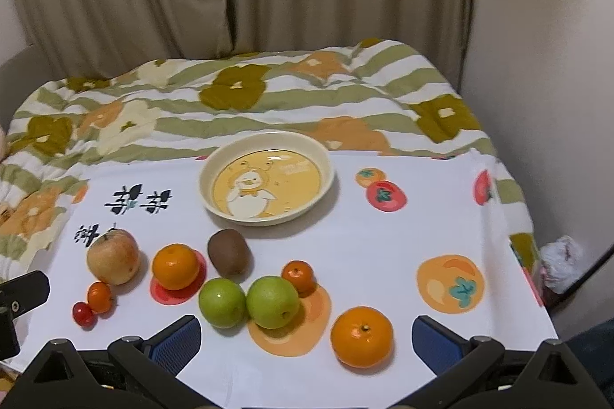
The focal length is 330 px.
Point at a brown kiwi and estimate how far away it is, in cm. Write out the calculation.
Pixel: (228, 250)
Edges: (211, 261), (246, 244)
Size in pixels = √((246 - 211)² + (261 - 244)²) = 39 px
True size ≈ 4.7 cm
Depth = focal length · true size / size in pixels = 330 · 4.7 / 39 = 39.8 cm
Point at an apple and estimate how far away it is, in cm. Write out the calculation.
Pixel: (272, 298)
Edges: (253, 283), (290, 320)
Size in pixels = √((290 - 253)² + (320 - 283)²) = 52 px
True size ≈ 5.3 cm
Depth = focal length · true size / size in pixels = 330 · 5.3 / 52 = 33.6 cm
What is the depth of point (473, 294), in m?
0.355
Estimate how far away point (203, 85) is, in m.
1.100
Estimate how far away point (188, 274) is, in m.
0.366
